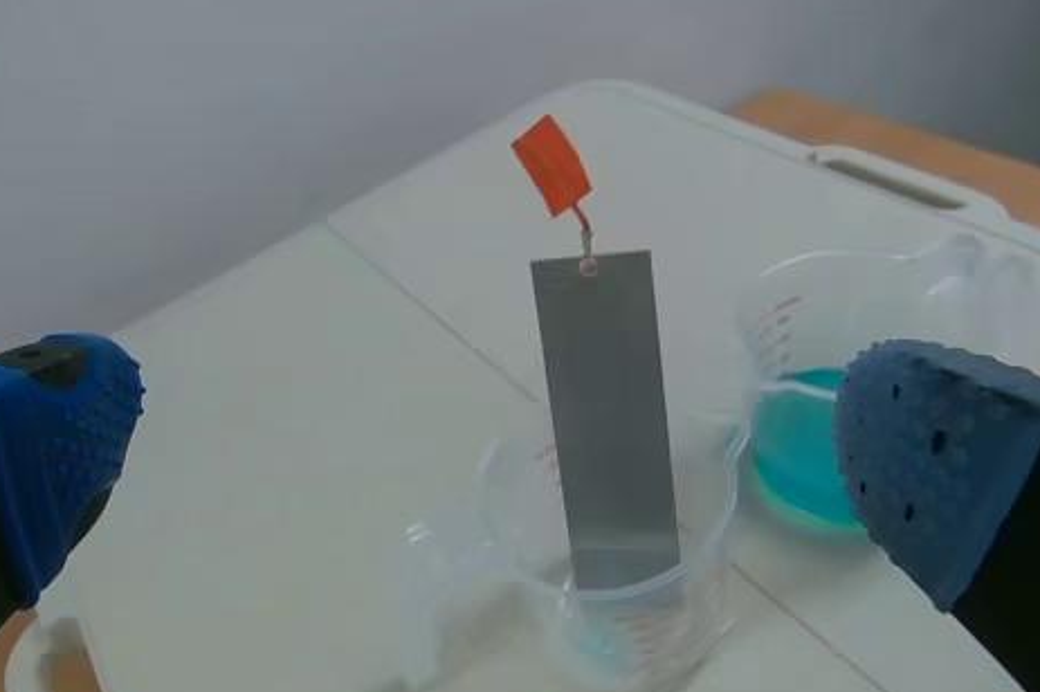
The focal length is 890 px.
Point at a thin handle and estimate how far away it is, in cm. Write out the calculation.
Position in the image: (906, 183)
Endpoints: (817, 148), (1006, 219)
Span in pixels = sqrt((1006 - 817)^2 + (219 - 148)^2) = 202 px
Physical span: about 12.4 cm
Depth = focal length * physical span / span in pixels = 890 * 12.4 / 202 = 54.6 cm
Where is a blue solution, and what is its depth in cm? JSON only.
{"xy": [796, 459], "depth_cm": 36.9}
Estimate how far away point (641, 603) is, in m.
0.346
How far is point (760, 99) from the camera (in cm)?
86.9
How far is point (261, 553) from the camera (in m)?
0.437
